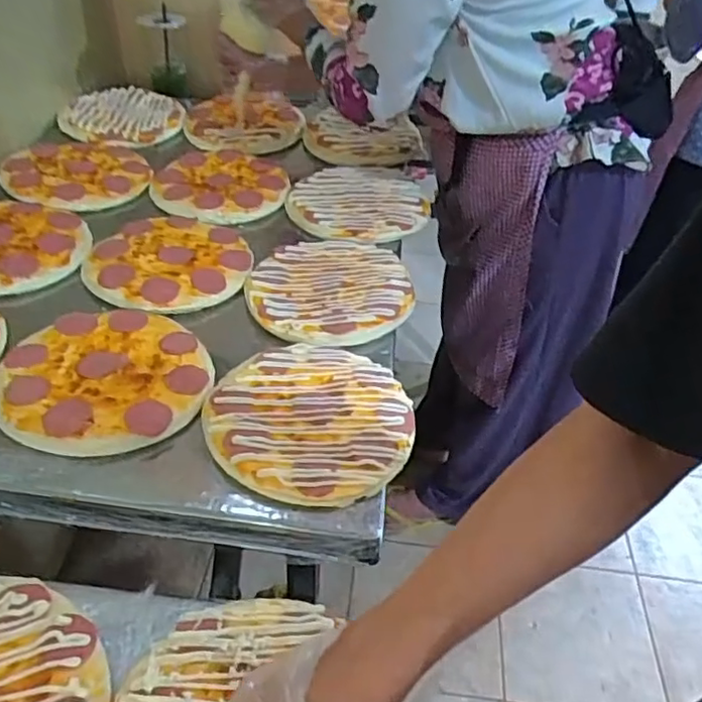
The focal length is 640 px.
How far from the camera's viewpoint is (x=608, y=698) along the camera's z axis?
45.70 inches

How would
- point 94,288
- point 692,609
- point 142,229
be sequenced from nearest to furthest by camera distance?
1. point 94,288
2. point 142,229
3. point 692,609

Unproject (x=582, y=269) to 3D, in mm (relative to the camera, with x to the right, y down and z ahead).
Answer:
(348, -122, 956)

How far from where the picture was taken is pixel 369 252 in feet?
2.749

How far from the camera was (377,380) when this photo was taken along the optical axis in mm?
649

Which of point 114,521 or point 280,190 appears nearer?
point 114,521

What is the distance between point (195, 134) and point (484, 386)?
66.9 centimetres

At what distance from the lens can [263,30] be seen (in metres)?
1.001

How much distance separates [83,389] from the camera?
0.605 m

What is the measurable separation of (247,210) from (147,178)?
0.184m

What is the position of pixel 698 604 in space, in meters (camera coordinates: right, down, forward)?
(0.735, 0.537, 1.346)

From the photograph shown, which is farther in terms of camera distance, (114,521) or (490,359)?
(490,359)

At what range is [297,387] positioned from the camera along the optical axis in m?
0.638

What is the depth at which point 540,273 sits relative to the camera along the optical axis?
3.076 ft

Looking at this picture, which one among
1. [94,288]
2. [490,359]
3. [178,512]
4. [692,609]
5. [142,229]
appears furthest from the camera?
[692,609]

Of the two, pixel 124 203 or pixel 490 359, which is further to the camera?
pixel 490 359

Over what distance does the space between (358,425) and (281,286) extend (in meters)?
0.242

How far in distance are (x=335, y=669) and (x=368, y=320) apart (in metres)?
0.432

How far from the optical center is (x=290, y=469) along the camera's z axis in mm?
555

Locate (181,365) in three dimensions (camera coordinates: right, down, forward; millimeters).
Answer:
(-173, 15, 647)

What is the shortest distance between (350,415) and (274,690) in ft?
0.946

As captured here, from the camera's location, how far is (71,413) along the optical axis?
57.6 centimetres

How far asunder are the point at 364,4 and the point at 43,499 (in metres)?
0.617
